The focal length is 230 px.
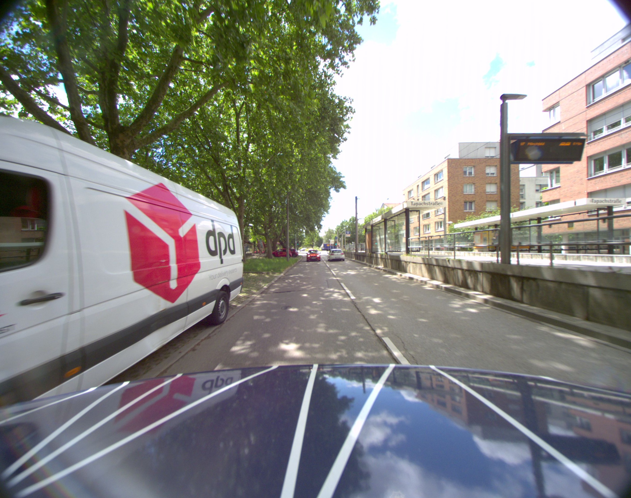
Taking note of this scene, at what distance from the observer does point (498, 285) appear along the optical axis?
568 centimetres

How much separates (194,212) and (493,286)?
7.12 m

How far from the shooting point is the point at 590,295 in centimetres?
375

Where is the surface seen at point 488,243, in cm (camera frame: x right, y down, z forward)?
(1473, -48, 1924)

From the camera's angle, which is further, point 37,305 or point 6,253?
point 6,253

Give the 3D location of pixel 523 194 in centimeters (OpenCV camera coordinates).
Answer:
(3369, -878, 3666)

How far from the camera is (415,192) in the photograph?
155ft

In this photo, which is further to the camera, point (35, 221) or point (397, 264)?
point (397, 264)

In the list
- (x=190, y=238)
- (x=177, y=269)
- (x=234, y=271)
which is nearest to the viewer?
(x=177, y=269)

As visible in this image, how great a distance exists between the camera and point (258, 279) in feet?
41.1

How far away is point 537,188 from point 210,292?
50503 mm

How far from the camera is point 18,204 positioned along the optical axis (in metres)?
1.55

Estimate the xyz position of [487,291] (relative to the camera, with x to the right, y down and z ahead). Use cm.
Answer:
(459, 115, 604)

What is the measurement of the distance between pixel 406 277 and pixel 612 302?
730cm

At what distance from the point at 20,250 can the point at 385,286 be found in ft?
30.7

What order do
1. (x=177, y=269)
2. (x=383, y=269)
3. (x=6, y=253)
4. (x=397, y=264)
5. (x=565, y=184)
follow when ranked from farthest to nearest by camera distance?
(x=565, y=184)
(x=383, y=269)
(x=397, y=264)
(x=177, y=269)
(x=6, y=253)

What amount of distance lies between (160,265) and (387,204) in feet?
271

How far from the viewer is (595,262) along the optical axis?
10.4 meters

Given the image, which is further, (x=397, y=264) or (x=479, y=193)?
(x=479, y=193)

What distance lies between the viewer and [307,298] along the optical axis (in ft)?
25.2

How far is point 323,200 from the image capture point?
27.2 metres

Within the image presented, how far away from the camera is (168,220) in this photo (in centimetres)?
315

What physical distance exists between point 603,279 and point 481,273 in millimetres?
2249
